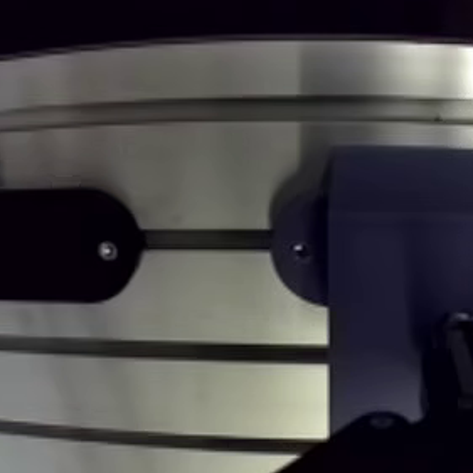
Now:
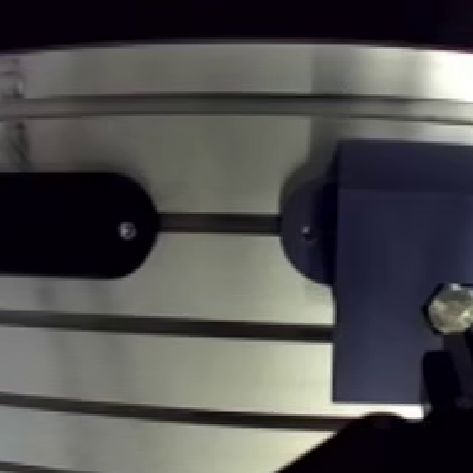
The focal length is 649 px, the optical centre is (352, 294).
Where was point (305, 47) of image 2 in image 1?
[293, 45]
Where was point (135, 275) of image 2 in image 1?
[120, 297]
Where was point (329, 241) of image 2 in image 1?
[322, 260]
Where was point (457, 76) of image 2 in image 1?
[463, 73]
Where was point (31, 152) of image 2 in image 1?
[4, 168]
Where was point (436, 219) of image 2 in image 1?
[443, 241]
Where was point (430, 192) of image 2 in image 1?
[435, 211]
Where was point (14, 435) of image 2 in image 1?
[5, 461]
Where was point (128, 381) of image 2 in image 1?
[119, 407]
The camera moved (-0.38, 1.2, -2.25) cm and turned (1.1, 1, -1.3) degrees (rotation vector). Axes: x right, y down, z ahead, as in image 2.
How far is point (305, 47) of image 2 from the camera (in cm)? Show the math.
Same point in image 1: (293, 45)
Lens distortion: too large to triangulate
Depth by eye ~ 23.1 cm
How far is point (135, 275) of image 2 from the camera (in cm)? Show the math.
Same point in image 1: (120, 297)
Lens distortion: too large to triangulate
Depth by eye ~ 27.2 cm
